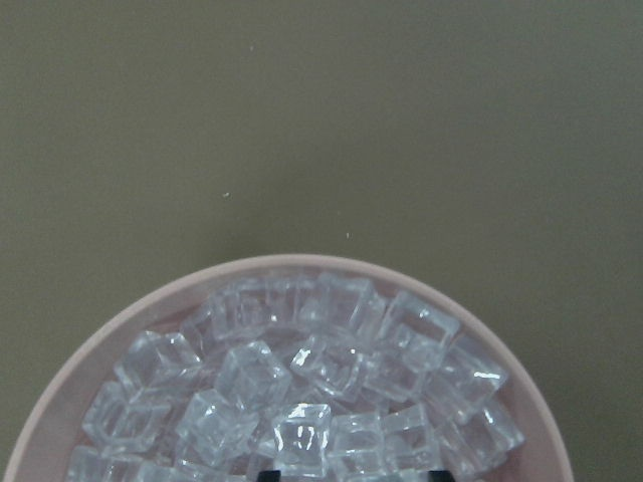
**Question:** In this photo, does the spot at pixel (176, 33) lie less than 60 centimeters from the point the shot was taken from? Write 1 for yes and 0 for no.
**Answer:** 1

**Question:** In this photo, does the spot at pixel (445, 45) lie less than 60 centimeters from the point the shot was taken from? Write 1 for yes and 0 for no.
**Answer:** 1

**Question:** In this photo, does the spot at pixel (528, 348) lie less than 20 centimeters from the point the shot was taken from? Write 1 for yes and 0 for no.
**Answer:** 0

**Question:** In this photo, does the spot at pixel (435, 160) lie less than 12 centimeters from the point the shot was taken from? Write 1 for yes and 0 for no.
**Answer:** 0

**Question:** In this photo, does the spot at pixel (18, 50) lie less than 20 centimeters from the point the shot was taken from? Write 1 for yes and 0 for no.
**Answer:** 0

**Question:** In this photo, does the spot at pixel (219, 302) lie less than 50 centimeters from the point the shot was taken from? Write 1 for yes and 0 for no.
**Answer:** 1

